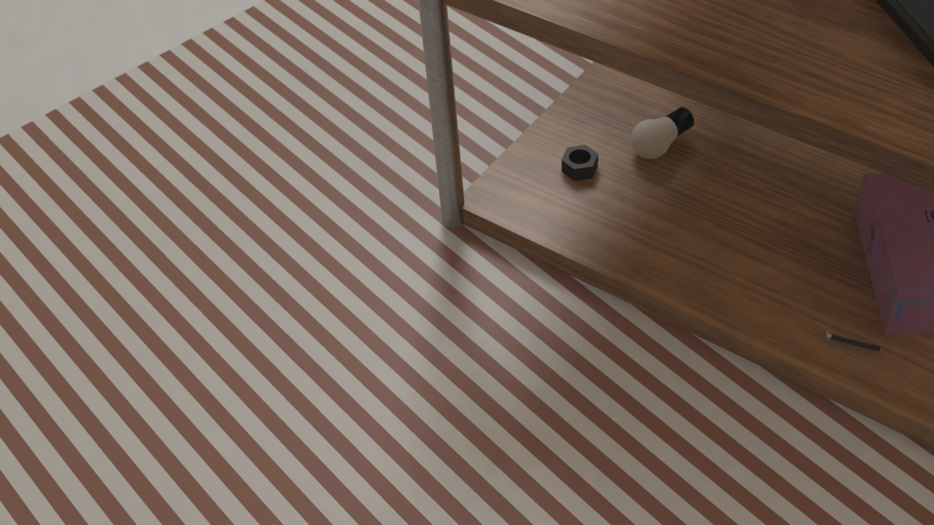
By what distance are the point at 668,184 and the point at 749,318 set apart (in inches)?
3.54

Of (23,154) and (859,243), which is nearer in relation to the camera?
(859,243)

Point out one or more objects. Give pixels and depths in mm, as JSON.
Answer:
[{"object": "bolt", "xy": [851, 341], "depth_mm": 531}, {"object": "bulb", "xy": [660, 133], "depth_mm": 607}]

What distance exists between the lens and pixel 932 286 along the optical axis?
1.699 feet

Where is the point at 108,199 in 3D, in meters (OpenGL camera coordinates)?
(-0.185, 0.033, -0.643)

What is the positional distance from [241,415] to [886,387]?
27.4cm

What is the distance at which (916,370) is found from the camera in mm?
523

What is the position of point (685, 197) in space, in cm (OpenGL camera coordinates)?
(10.5, 3.1, -60.0)

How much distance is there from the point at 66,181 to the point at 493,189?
0.747 ft

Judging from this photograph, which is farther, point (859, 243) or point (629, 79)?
point (629, 79)

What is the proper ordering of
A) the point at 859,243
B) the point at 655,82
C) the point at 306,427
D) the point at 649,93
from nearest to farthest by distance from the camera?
the point at 655,82
the point at 306,427
the point at 859,243
the point at 649,93

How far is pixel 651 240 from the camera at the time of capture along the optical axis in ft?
1.912

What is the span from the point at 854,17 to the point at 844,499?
0.622 ft

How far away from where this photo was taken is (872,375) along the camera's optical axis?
52.3 centimetres

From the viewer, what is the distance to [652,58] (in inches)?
18.36

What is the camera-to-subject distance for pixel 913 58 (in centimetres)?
45.7

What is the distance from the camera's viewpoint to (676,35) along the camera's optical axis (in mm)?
475

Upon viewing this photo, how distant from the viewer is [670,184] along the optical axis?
0.607m
